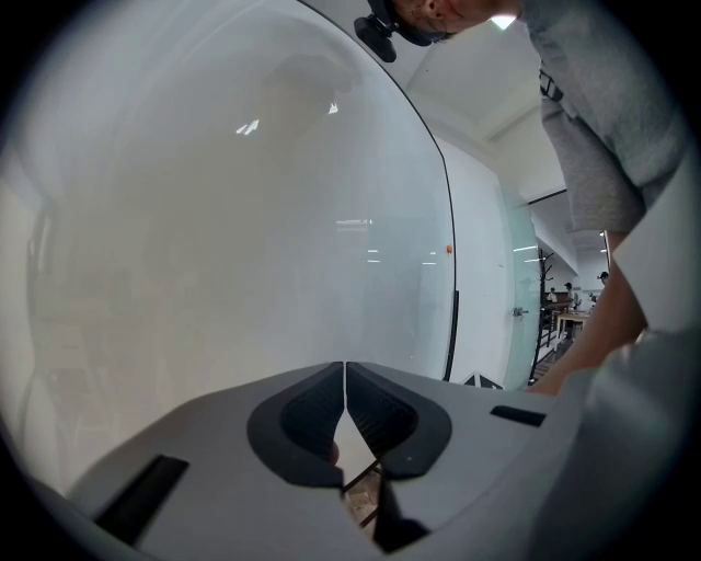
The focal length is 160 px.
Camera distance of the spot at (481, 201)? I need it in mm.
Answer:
Approx. 1167 mm
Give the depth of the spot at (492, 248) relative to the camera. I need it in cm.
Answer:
Approx. 114.1 cm
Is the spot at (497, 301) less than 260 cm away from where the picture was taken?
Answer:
Yes
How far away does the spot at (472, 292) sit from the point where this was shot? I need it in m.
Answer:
Approx. 1.008 m
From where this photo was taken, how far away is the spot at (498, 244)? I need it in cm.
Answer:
Approx. 117.9 cm
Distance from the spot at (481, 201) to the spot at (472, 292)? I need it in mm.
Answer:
Approx. 875 mm
